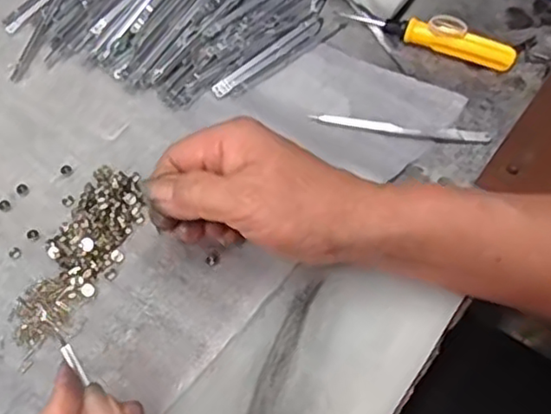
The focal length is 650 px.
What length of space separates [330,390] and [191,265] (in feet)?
0.33

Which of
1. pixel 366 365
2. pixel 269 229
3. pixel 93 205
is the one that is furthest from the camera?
pixel 93 205

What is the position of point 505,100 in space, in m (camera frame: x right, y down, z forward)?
(0.141, -0.065, 0.421)

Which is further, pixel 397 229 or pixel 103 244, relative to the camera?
pixel 103 244

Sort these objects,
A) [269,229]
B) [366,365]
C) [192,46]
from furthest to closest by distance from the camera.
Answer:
[192,46]
[366,365]
[269,229]

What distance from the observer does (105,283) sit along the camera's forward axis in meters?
0.35

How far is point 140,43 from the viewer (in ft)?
1.35

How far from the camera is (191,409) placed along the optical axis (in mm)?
315

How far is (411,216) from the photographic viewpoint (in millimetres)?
294

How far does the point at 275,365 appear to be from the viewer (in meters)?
0.33

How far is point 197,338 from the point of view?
33.8 cm

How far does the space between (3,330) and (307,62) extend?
9.86 inches

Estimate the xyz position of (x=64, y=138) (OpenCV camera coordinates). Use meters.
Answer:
(-0.132, -0.043, 0.400)

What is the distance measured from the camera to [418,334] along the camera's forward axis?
34.1cm

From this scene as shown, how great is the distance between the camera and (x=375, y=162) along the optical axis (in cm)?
39.0

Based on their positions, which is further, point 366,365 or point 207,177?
point 366,365

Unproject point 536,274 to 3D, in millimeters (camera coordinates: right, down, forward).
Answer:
(118, 31, 307)

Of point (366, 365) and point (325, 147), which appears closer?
point (366, 365)

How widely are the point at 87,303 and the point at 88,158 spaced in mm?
95

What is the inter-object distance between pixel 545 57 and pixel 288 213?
24.3cm

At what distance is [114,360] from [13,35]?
0.782 ft

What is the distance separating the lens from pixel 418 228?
29.6cm

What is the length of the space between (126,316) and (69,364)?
7.8 cm
